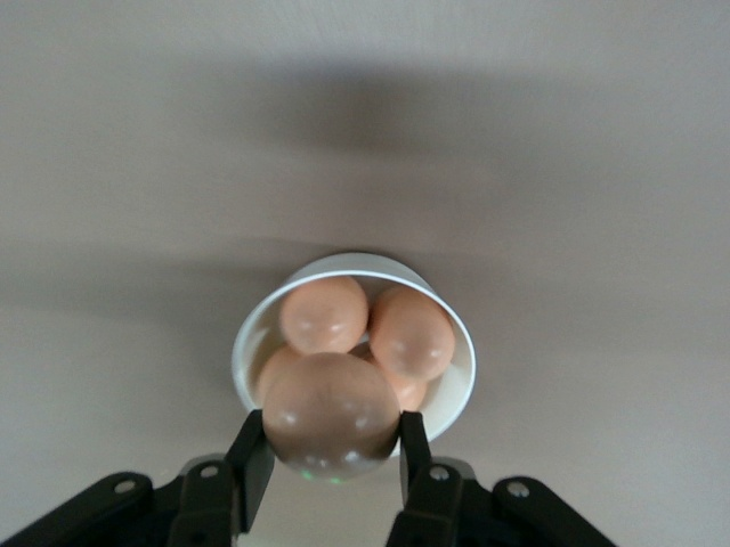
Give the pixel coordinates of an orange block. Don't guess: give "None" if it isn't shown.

None

Point to an egg, then give the depth in centimeters. Don't guess: give "None" if it isn't shown.

column 331, row 414, 13.4 centimeters

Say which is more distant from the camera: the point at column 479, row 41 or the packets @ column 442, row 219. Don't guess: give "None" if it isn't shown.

None

